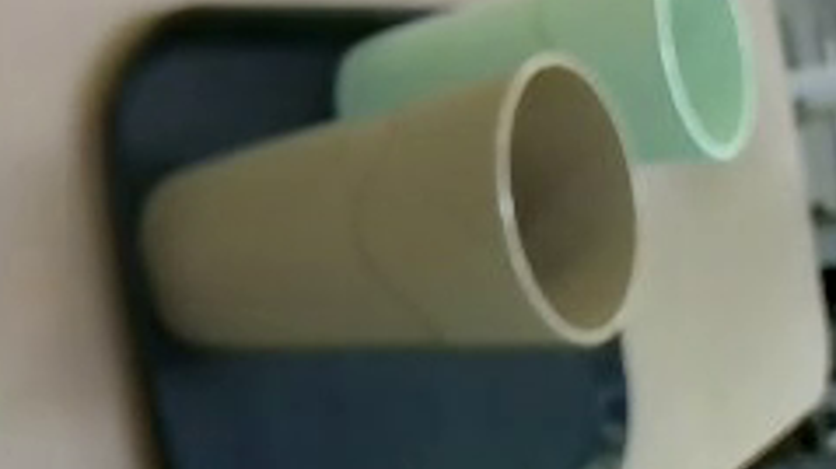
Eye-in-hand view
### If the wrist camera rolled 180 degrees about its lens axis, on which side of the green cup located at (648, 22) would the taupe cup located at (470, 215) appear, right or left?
right

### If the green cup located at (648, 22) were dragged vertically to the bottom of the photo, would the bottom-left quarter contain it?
no

